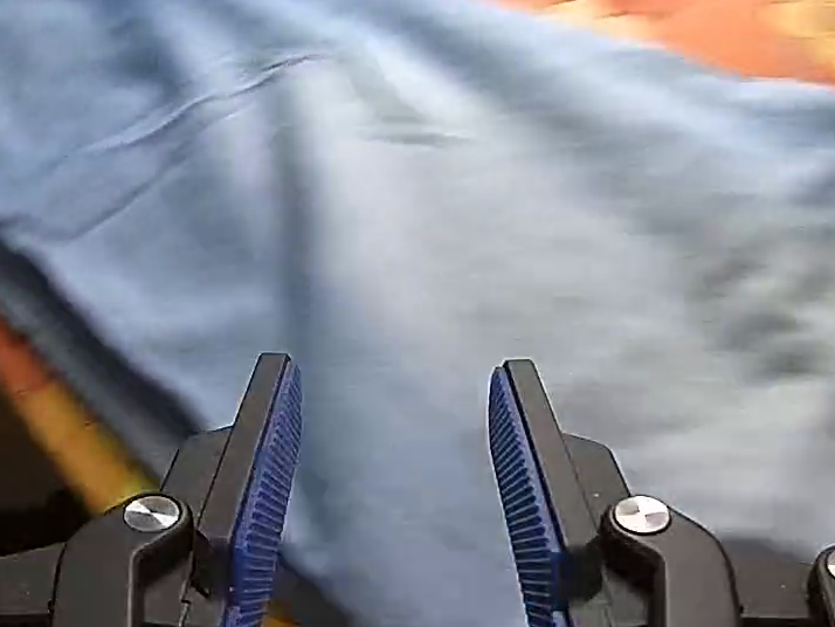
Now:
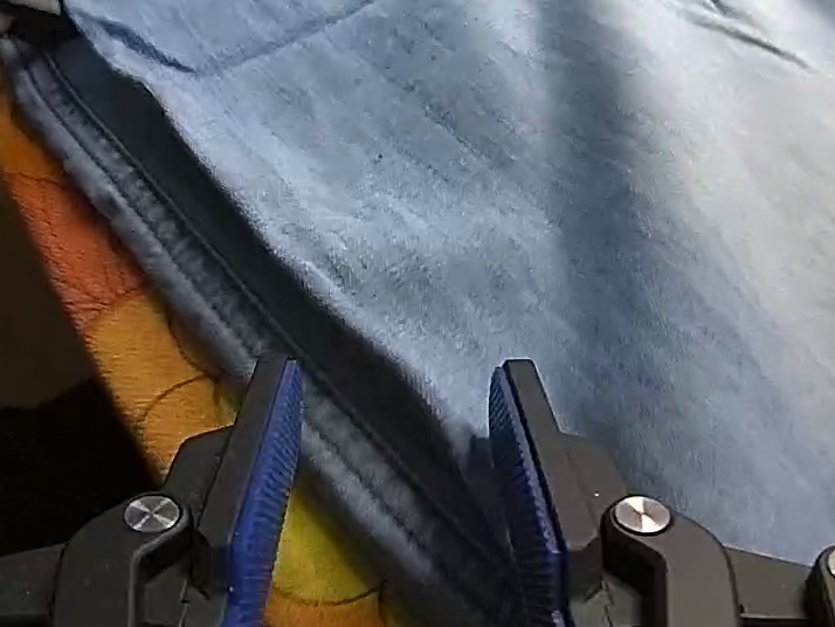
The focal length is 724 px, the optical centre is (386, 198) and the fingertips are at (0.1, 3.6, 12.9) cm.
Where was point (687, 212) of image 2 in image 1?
[355, 279]
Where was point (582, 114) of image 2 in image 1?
[293, 225]
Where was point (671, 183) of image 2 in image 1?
[346, 260]
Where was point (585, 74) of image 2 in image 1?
[294, 198]
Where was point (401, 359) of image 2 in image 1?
[192, 394]
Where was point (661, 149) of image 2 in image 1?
[340, 237]
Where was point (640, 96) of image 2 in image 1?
[327, 205]
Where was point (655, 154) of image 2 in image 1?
[336, 242]
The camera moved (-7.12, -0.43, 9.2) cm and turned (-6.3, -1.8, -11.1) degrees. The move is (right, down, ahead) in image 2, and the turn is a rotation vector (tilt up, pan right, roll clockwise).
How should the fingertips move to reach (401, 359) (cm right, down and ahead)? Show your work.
Same point in image 1: (192, 394)
Lens distortion: too large to triangulate
Depth: about 12.8 cm
Right of the camera = (x - centre x) * depth / focal length = (401 - 386) * 12.8 / 724 = 0.3 cm
Down from the camera = (y - centre y) * depth / focal length = (359 - 198) * 12.8 / 724 = 2.8 cm
From the fingertips = (right, down, depth) - fingertips = (0.3, 2.8, 12.8) - (0.1, 3.6, 12.9) = (0.2, -0.8, -0.1) cm
Is that point where the fingertips would close? yes
